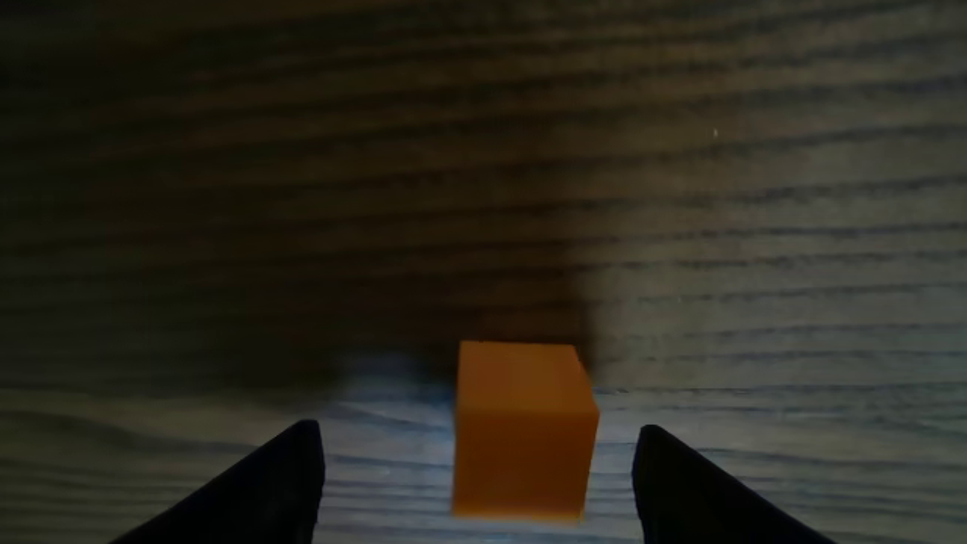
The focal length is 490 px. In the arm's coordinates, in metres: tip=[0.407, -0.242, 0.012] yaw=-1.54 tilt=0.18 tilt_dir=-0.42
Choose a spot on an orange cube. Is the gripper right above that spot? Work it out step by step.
Orange cube: at (522, 431)
Spot straight below the gripper: (474, 454)
Error right in the picture ≈ 0.008 m
Error up in the picture ≈ 0.012 m
Picture right, in the arm's axes = (cos(yaw), sin(yaw)) = (cos(-1.54), sin(-1.54)) = (0.031, -1.000)
Picture up, in the arm's axes = (-sin(yaw), cos(yaw)) = (1.000, 0.031)
Move = error right · picture right + error up · picture up = 0.008 · (0.031, -1.000) + 0.012 · (1.000, 0.031) = (0.012, -0.008) m
Target = tip + move = (0.407, -0.242) + (0.012, -0.008) = (0.419, -0.250) m
Distance to move = √(0.012² + (-0.008)²) = 0.014 m
Lined up (within 0.02 m)? 0.014 < 0.02, so yes
